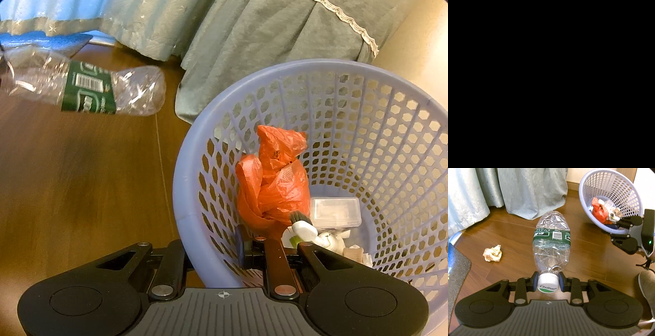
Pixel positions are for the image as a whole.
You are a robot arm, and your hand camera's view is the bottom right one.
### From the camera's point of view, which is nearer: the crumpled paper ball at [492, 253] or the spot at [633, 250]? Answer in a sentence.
Of the crumpled paper ball at [492, 253] and the spot at [633, 250], the one in front from the camera's view is the spot at [633, 250].

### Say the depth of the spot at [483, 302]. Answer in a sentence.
From the lens, the spot at [483, 302] is about 49 mm away.

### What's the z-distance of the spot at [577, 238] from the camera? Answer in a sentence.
The spot at [577, 238] sits 384 mm from the camera.

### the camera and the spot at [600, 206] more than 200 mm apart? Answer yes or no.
Yes

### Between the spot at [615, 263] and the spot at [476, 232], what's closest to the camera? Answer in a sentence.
In the comparison between the spot at [615, 263] and the spot at [476, 232], the closer to the camera is the spot at [615, 263].

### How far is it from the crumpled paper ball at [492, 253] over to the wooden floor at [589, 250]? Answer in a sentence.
The 3D distance between the crumpled paper ball at [492, 253] and the wooden floor at [589, 250] comes to 366 mm.

